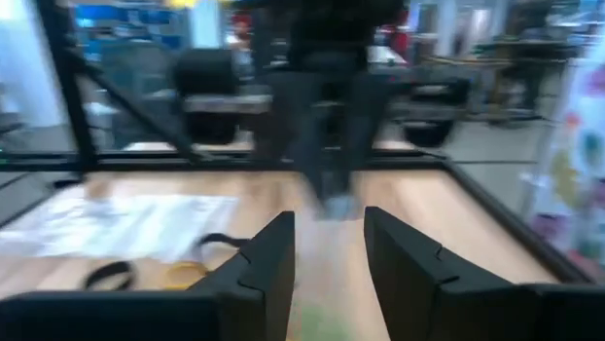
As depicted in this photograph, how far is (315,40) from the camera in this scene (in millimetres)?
194

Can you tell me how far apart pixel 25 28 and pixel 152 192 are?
161.94 inches

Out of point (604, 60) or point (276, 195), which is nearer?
point (276, 195)

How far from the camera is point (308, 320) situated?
305mm

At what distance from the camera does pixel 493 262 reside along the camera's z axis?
38.1cm

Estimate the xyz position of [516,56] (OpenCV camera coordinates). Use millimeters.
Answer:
(2477, -1326, 3654)

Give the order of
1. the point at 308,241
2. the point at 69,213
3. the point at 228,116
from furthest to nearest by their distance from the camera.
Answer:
the point at 69,213, the point at 308,241, the point at 228,116

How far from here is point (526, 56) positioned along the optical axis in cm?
358.8

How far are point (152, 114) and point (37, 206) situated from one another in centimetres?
24.2

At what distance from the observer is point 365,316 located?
309 millimetres

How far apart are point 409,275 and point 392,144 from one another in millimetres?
703

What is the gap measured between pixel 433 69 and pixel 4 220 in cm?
61.3

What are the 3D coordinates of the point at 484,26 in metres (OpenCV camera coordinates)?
(2.281, -1.795, 3.937)

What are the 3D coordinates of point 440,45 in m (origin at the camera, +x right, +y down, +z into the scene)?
(1.925, -1.750, 4.414)

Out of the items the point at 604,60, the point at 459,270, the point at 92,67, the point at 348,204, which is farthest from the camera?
the point at 604,60

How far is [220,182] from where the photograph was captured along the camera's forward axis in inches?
23.33

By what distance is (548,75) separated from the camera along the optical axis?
3530 millimetres

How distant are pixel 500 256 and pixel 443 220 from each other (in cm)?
9.3

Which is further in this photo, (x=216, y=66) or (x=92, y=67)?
(x=92, y=67)

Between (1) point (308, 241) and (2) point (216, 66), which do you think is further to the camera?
(1) point (308, 241)

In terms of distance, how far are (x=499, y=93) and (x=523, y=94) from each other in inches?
9.80

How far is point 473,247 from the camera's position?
40.7 centimetres

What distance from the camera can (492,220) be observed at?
46.7 cm
